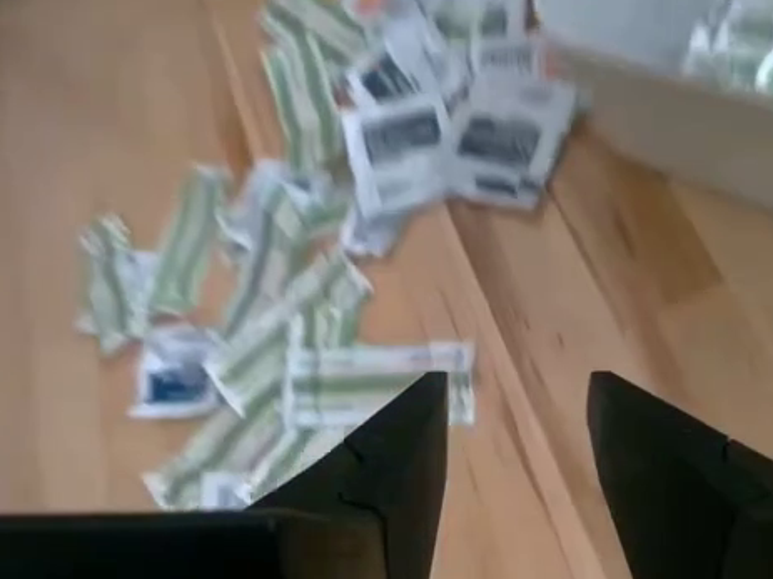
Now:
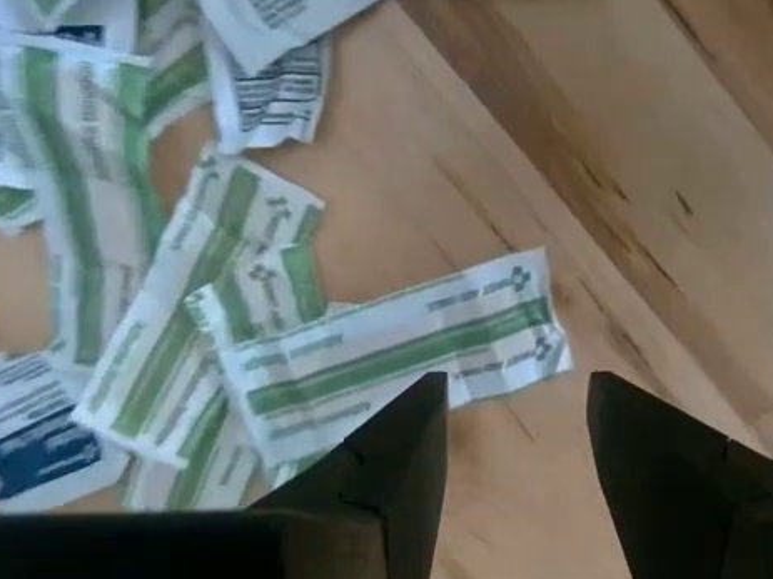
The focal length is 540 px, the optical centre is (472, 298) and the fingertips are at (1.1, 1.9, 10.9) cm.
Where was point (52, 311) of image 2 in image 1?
[224, 310]
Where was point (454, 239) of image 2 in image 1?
[432, 326]
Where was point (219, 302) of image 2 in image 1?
[302, 326]
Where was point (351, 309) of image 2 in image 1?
[365, 347]
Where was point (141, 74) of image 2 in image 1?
[317, 209]
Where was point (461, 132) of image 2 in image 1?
[454, 274]
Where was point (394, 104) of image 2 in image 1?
[427, 252]
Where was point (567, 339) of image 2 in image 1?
[473, 401]
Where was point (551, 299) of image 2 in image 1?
[471, 374]
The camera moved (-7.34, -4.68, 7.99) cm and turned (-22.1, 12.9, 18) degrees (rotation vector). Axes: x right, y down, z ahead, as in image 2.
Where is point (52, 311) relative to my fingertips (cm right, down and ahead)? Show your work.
Match in image 1: (224, 310)
Lens distortion: small
Without the rotation = (224, 310) rotated by (22.1, -12.9, -18) degrees = (27, 198)
Shift in y = 198 − 311 = -113 px
Pixels from centre = 198 − 298 = -100 px
Depth = (focal length × move down − pixels from centre × move ahead) ÷ shift = (540 × (-4.68) − (-100) × 7.99) ÷ (-113) = (-2527.2 − (-799)) ÷ (-113) = -1728.2 ÷ (-113) = 15.3 cm
Right of the camera ≈ -12.1 cm
Down from the camera ≈ 0.4 cm
Offset = (right, down, depth) − fingertips = (-12.1, 0.4, 15.3) − (1.1, 1.9, 10.9) = (-13.2, -1.5, 4.4) cm
Between the fingers? no
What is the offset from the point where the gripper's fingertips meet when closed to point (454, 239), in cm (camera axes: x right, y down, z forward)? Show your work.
Match in image 1: (432, 326)
Lens distortion: small
Without the rotation = (432, 326) rotated by (22.1, -12.9, -18) degrees = (277, 143)
Shift in x = 277 − 454 = -177 px
Pixels from centre = 277 − 472 = -195 px
Depth = (focal length × move right − pixels from centre × move ahead) ÷ shift = (540 × (-7.34) − (-195) × 7.99) ÷ (-177) = (-3963.6 − (-1558.05)) ÷ (-177) = -2405.55 ÷ (-177) = 13.6 cm
Right of the camera = (x − centre x) × depth ÷ focal length = (454 − 472) × 13.6 ÷ 540 = -0.5 cm
Down from the camera = (y − centre y) × depth ÷ focal length = (239 − 298) × 13.6 ÷ 540 = -1.5 cm
Offset = (right, down, depth) − fingertips = (-0.5, -1.5, 13.6) − (1.1, 1.9, 10.9) = (-1.6, -3.4, 2.7) cm
Between the fingers? no
